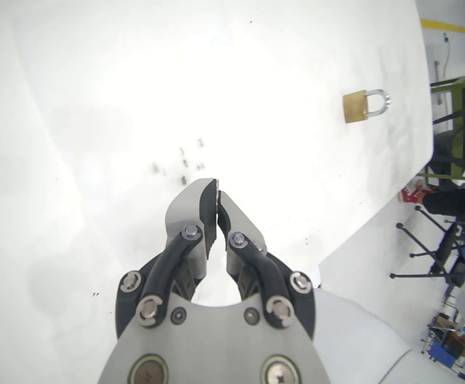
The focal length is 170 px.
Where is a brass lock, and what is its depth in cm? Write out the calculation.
Pixel: (356, 103)
Edge pixels: (364, 90), (368, 117)
Span in pixels = √((368 - 364)² + (117 - 90)²) = 27 px
Physical span ≈ 4.1 cm
Distance = focal length × physical span / span in pixels = 170 × 4.1 / 27 = 25.8 cm
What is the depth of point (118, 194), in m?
0.171
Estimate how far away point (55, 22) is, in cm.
12.8
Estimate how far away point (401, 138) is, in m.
0.361
